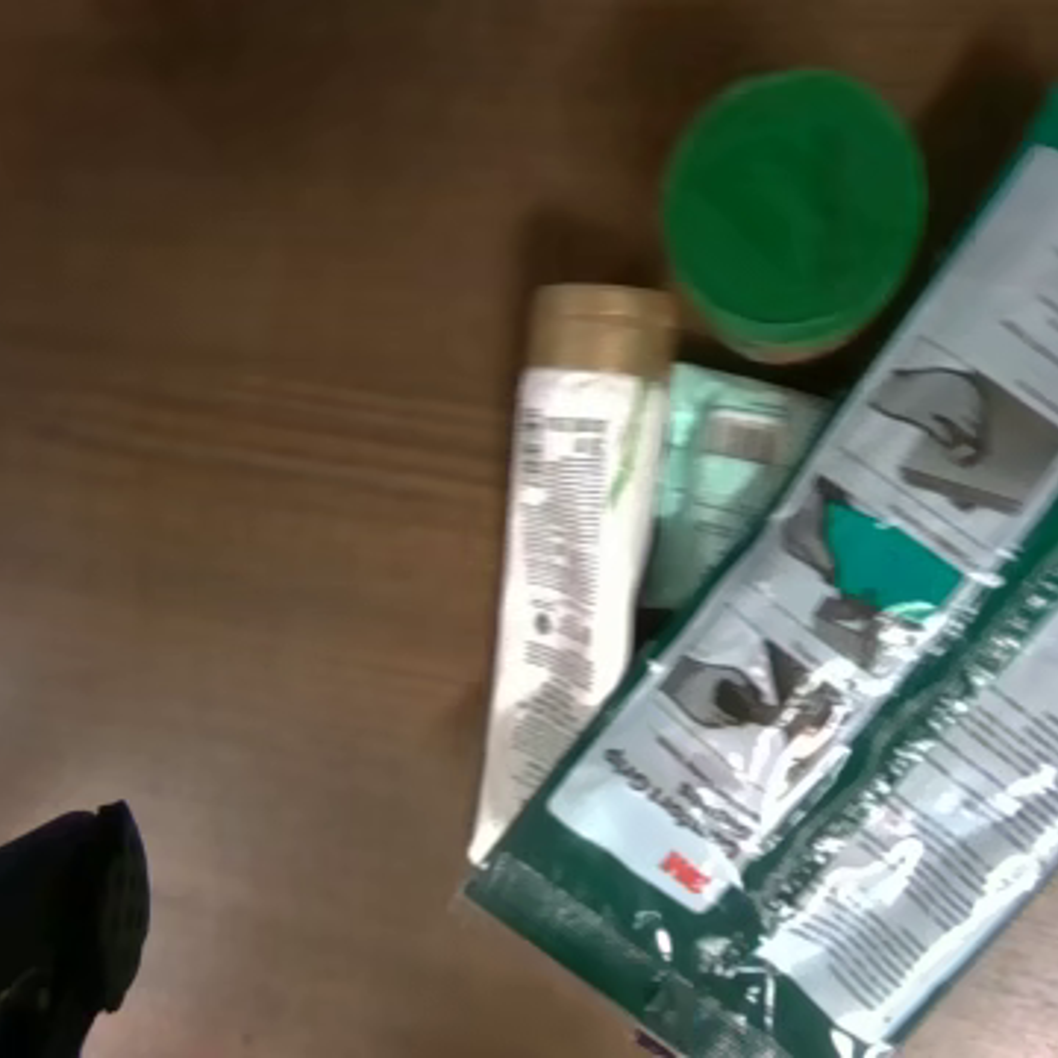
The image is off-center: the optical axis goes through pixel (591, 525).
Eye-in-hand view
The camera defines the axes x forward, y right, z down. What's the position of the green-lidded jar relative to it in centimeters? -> (24.2, 5.3, -9.0)
